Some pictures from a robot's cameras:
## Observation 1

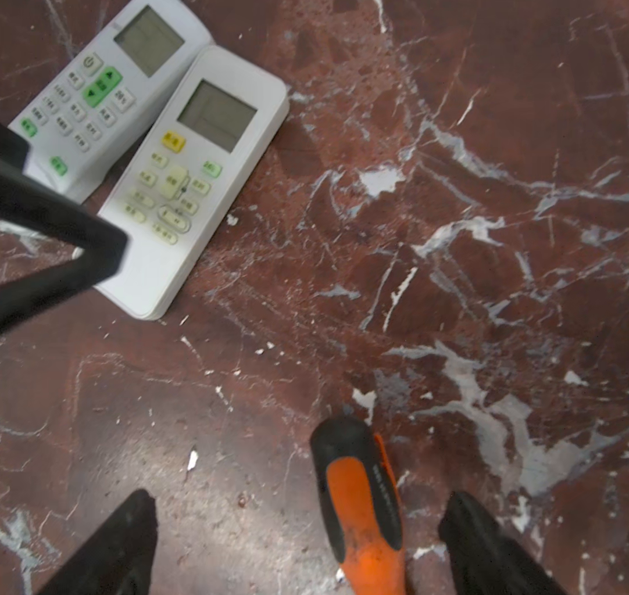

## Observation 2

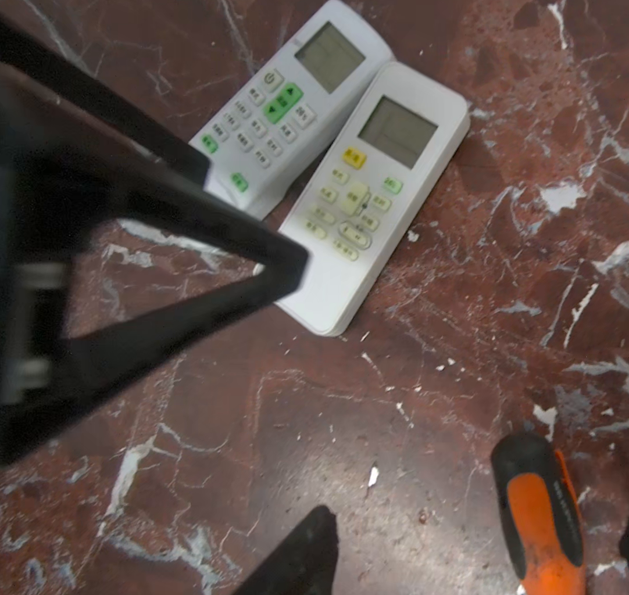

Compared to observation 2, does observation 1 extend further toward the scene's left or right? right
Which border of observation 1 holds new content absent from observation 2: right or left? right
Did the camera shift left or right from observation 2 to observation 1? right
